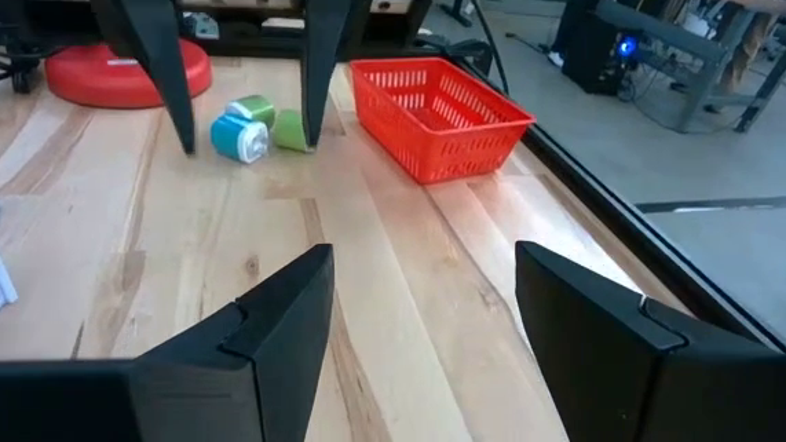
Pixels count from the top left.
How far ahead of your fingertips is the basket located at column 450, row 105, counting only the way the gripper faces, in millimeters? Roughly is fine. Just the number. 374
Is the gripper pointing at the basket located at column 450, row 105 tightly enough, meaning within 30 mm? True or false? False.
